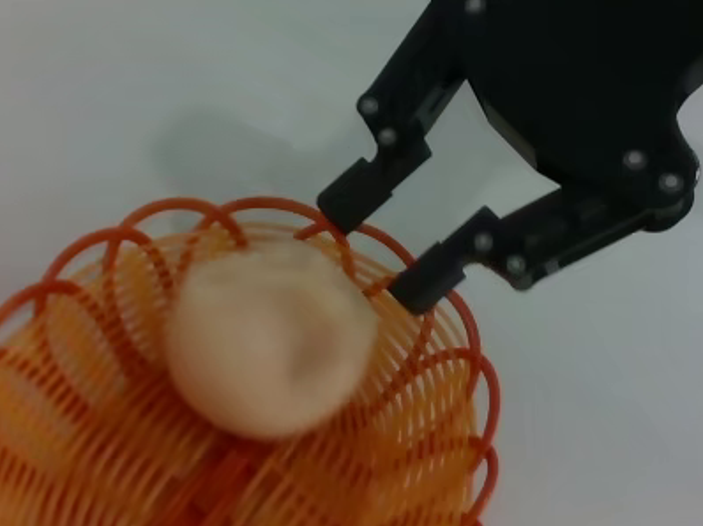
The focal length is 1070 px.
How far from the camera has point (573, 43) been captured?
0.251m

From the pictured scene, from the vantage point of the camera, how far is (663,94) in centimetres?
24.6

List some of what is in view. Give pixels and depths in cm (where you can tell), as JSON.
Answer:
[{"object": "basket", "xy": [211, 489], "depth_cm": 29.5}, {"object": "pastry", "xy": [271, 338]}]

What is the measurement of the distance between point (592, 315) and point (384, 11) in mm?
195

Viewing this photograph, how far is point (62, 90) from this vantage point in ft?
1.347

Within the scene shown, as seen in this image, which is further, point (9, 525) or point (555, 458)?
point (555, 458)

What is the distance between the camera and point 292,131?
0.451 metres

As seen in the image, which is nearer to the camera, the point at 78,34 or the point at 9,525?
the point at 9,525

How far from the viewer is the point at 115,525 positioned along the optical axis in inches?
11.04

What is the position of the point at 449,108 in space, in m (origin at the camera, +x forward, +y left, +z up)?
(0.511, -0.047, 0.074)

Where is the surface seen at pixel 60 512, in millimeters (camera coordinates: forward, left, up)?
(277, 74, -63)

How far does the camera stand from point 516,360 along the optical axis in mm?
416

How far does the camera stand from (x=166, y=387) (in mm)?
313

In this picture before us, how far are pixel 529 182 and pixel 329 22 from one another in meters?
0.124

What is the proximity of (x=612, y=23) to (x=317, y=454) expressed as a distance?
0.149 metres

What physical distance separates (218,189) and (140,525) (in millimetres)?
158

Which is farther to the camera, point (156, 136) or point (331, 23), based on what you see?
point (331, 23)

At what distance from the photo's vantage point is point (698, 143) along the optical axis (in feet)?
1.927
